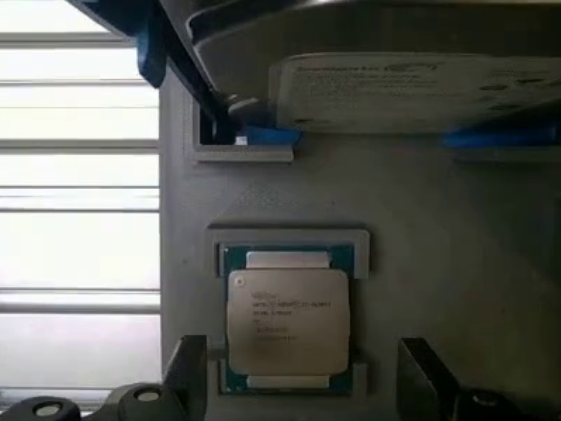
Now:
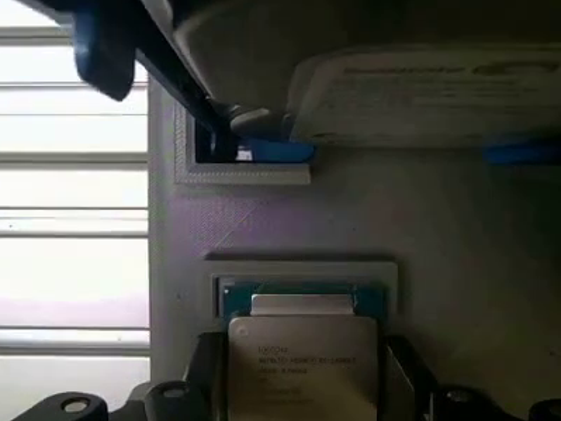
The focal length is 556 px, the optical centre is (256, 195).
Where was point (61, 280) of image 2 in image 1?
[84, 249]
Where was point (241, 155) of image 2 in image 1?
[238, 141]
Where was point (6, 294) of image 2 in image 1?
[37, 261]
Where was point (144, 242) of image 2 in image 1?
[155, 216]
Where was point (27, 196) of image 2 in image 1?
[55, 176]
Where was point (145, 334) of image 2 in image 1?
[156, 294]
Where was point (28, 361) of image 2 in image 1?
[56, 318]
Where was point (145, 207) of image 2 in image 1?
[156, 186]
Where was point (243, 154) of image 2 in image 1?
[240, 139]
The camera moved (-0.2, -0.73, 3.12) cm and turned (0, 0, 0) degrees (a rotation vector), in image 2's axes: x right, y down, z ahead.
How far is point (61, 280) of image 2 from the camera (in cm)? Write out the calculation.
Match in image 1: (84, 249)
Lens distortion: small
Without the rotation = (84, 249) rotated by (0, 0, 0) degrees = (84, 249)
Shift in y = 249 − 280 = -31 px
Pixels from centre = 249 − 195 = 54 px
Depth = (focal length × move down − pixels from centre × move ahead) / shift = (556 × (-0.73) − 54 × 3.12) / (-31) = (-405.88 − 168.48) / (-31) = -574.36 / (-31) = 18.5 cm
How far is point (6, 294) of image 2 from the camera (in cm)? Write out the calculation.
Match in image 1: (37, 261)
Lens distortion: small
Without the rotation = (37, 261) rotated by (0, 0, 0) degrees = (37, 261)
Shift in y = 261 − 294 = -33 px
Pixels from centre = 261 − 195 = 66 px
Depth = (focal length × move down − pixels from centre × move ahead) / shift = (556 × (-0.73) − 66 × 3.12) / (-33) = (-405.88 − 205.92) / (-33) = -611.8 / (-33) = 18.5 cm
